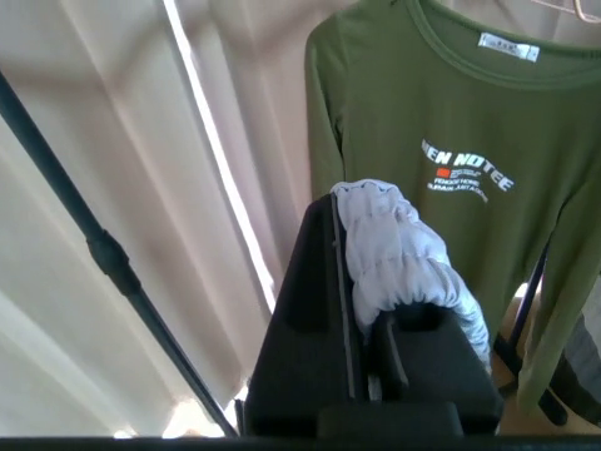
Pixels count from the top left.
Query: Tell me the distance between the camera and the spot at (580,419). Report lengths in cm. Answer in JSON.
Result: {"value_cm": 97.8}
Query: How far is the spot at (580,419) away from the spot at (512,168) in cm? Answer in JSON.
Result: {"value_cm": 83.9}
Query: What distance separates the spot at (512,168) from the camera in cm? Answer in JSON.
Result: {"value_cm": 50.3}
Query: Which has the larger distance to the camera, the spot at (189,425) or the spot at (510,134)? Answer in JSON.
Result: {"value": "spot at (189,425)"}
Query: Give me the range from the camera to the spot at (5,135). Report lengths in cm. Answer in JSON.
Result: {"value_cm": 58.4}
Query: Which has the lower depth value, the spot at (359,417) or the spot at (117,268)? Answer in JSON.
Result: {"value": "spot at (359,417)"}
